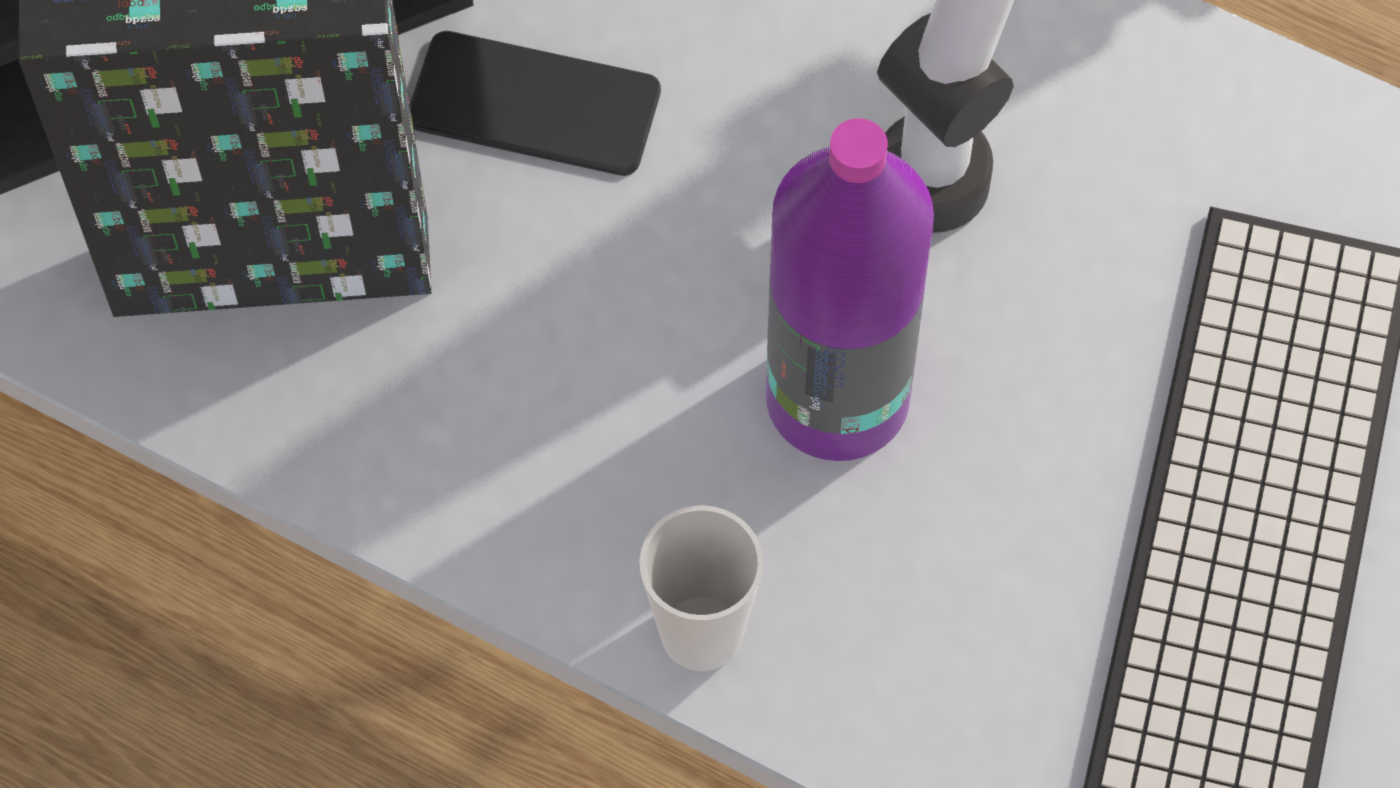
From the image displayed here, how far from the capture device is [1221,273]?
2024mm

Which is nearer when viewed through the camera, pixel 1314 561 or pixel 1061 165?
pixel 1314 561

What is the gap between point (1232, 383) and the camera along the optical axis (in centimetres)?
198.9

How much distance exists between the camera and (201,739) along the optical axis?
257.6 centimetres

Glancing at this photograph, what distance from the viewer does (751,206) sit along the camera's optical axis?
2.06m

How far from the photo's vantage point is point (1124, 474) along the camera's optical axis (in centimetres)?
198.2

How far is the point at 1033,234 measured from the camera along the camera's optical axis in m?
2.05

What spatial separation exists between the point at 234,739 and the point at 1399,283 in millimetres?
1025

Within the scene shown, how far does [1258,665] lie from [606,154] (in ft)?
1.69

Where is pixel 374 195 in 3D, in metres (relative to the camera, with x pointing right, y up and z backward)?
(-0.189, 0.115, -1.915)

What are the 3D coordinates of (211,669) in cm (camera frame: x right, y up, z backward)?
(-38.5, -21.7, -260.1)

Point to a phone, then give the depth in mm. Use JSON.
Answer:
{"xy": [535, 103], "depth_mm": 2083}

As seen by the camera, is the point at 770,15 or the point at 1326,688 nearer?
the point at 1326,688

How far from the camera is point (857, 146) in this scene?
1723 millimetres

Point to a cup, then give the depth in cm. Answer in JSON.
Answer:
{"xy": [701, 581], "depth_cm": 192.9}

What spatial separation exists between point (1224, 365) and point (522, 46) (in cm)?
48.9

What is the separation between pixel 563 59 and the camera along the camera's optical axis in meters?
2.10

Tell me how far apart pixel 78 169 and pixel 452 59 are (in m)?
0.32

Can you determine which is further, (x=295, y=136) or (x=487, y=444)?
(x=487, y=444)
